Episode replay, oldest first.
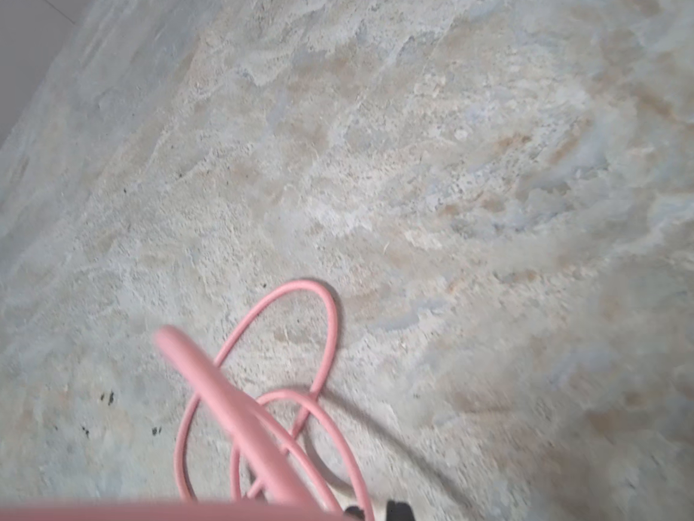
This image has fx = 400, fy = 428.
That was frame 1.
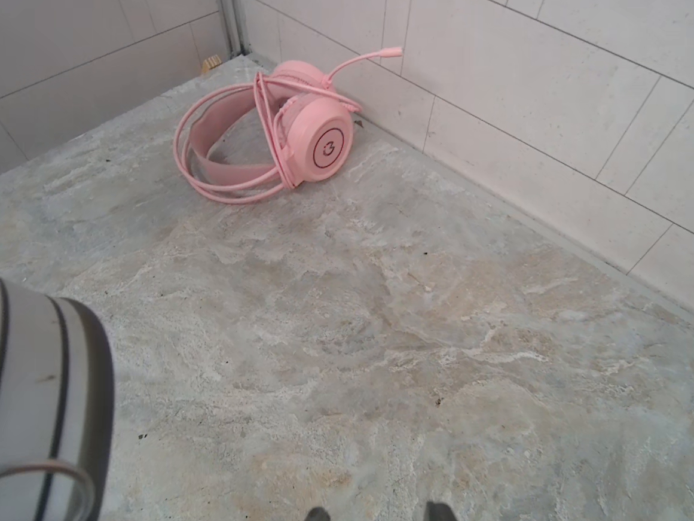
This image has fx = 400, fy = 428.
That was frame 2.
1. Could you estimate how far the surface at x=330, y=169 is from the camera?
0.553 meters
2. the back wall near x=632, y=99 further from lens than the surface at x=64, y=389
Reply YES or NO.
YES
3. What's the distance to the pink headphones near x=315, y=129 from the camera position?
0.493 meters
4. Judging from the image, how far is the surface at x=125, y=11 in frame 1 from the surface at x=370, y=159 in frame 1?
0.321 meters
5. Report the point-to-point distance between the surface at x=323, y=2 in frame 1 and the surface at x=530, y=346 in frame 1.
0.213 meters
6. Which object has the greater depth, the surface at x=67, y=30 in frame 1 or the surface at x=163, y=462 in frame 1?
the surface at x=67, y=30 in frame 1
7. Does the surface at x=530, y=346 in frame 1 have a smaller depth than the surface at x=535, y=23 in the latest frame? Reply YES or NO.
YES
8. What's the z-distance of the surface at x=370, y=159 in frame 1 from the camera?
0.191 meters
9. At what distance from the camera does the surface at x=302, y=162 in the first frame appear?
0.215 meters
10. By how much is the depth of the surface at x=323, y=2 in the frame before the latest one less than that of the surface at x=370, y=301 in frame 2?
0.209 meters
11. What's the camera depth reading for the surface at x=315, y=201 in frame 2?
0.545 meters
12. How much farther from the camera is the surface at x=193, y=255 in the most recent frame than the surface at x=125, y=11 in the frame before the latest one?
0.101 meters
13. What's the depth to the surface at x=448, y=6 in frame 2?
0.499 meters
